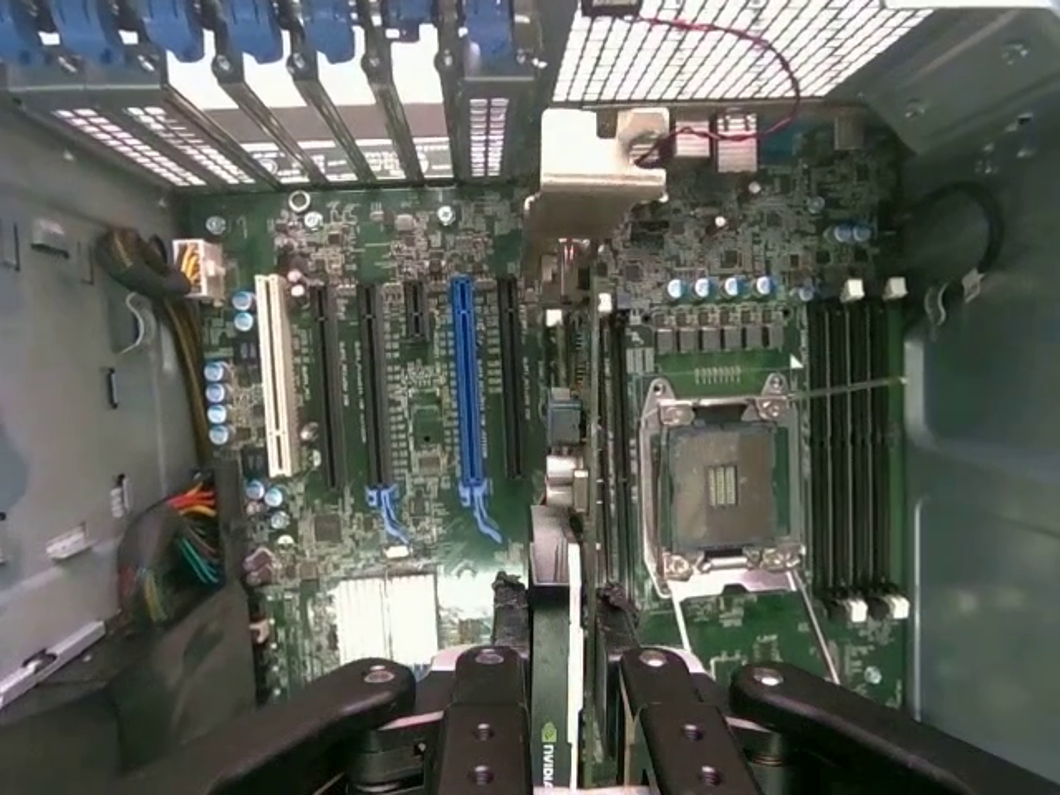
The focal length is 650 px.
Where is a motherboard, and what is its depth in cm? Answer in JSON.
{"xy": [704, 356], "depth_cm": 30.2}
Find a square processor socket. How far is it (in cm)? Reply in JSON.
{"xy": [719, 464], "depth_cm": 30.3}
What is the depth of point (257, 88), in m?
0.18
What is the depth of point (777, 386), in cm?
30.5
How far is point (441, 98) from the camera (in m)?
0.20
